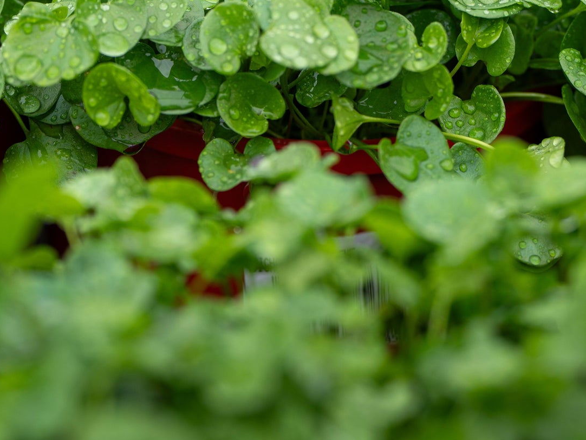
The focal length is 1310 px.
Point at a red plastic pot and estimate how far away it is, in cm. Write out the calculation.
Pixel: (191, 146)
Endpoints: (102, 152), (386, 179)
Span in pixels = sqrt((386 - 102)^2 + (179 - 152)^2) = 285 px
Actual span ≈ 7.2 cm
Depth = focal length * actual span / span in pixels = 1310 * 7.2 / 285 = 33.1 cm
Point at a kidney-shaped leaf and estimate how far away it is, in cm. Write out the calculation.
Pixel: (115, 95)
Endpoints: (84, 82), (158, 115)
Span in pixels = sqrt((158 - 84)^2 + (115 - 82)^2) = 81 px
Actual span ≈ 1.9 cm
Depth = focal length * actual span / span in pixels = 1310 * 1.9 / 81 = 30.7 cm
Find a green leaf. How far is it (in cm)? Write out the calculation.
Pixel: (453, 215)
Endpoints: (405, 200), (498, 231)
Span in pixels = sqrt((498 - 405)^2 + (231 - 200)^2) = 98 px
Actual span ≈ 1.9 cm
Depth = focal length * actual span / span in pixels = 1310 * 1.9 / 98 = 25.4 cm
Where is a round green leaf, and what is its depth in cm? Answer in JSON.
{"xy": [47, 47], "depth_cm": 30.2}
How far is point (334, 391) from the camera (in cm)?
23.6
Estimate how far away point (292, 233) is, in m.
0.254
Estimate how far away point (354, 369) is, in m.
0.234
